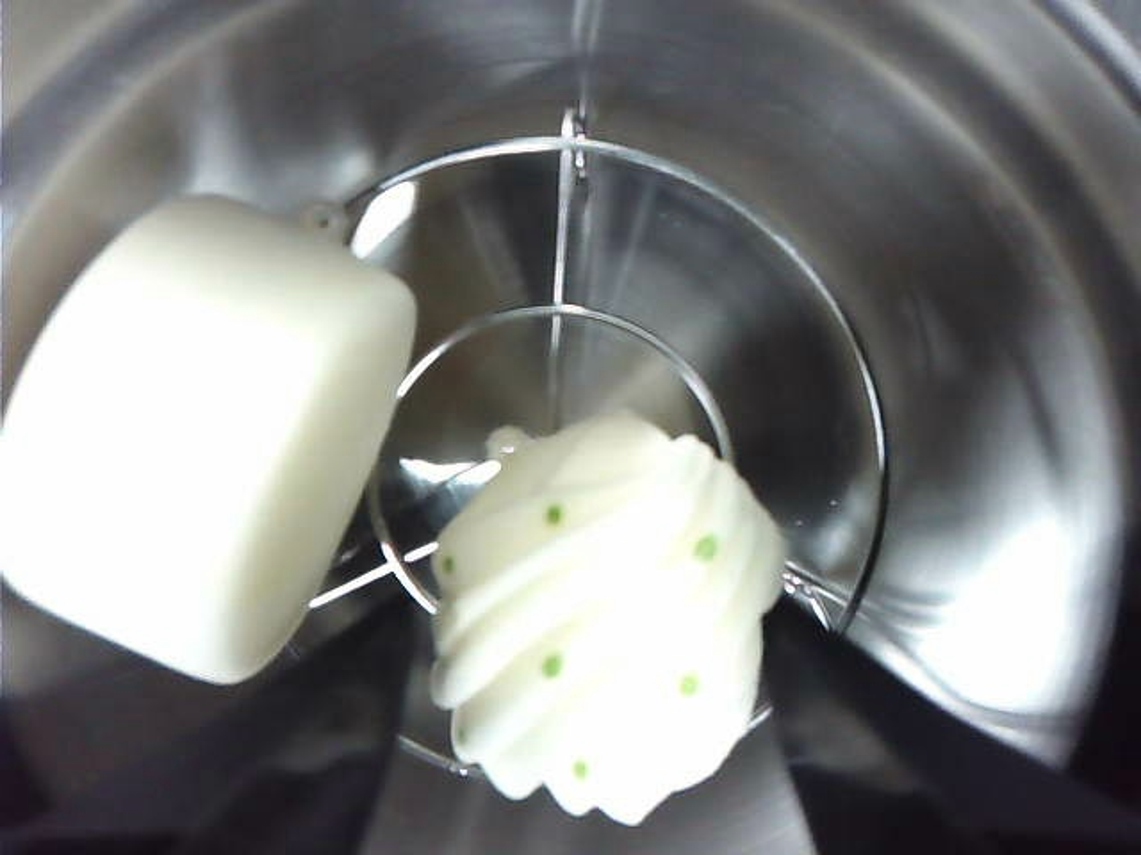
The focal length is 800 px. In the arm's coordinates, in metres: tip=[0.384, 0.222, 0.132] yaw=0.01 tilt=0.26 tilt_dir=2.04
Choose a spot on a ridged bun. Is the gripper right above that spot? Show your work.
Ridged bun: at (607, 615)
Going straight down, the gripper lands at: (590, 618)
Gap right in the image ≈ 0.004 m
Gap up in the image ≈ 0.009 m
Image right, in the arm's axes = (cos(yaw), sin(yaw)) = (cos(0.01), sin(0.01)) = (1.000, 0.010)
Image up, in the arm's axes = (-sin(yaw), cos(yaw)) = (-0.010, 1.000)
Move = gap right * image right + gap up * image up = 0.004 * (1.000, 0.010) + 0.009 * (-0.010, 1.000) = (0.004, 0.009) m
Goal = tip + move = (0.384, 0.222) + (0.004, 0.009) = (0.388, 0.231) m
Length of the move = sqrt(0.004^2 + 0.009^2) = 0.010 m
Lined up (within 0.02 m)? 0.010 < 0.02, so yes
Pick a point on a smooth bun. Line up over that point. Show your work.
Smooth bun: at (198, 437)
Going straight down, the gripper lands at: (590, 618)
Gap right in the image ≈ -0.040 m
Gap up in the image ≈ 0.032 m
Image right, in the arm's axes = (cos(yaw), sin(yaw)) = (cos(0.01), sin(0.01)) = (1.000, 0.010)
Image up, in the arm's axes = (-sin(yaw), cos(yaw)) = (-0.010, 1.000)
Move = gap right * image right + gap up * image up = -0.040 * (1.000, 0.010) + 0.032 * (-0.010, 1.000) = (-0.040, 0.032) m
Goal = tip + move = (0.384, 0.222) + (-0.040, 0.032) = (0.344, 0.254) m
Length of the move = sqrt((-0.040)^2 + 0.032^2) = 0.051 m
Lined up before moving (within 0.02 m)? 0.051 >= 0.02, so no
